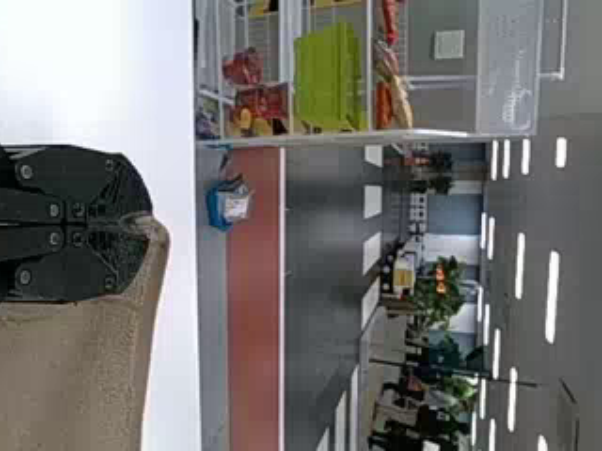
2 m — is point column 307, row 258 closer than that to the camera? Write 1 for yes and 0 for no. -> 0
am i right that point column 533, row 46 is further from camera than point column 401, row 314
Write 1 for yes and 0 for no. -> 0
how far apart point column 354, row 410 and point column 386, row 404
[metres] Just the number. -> 1.98
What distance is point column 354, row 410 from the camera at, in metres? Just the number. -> 6.04
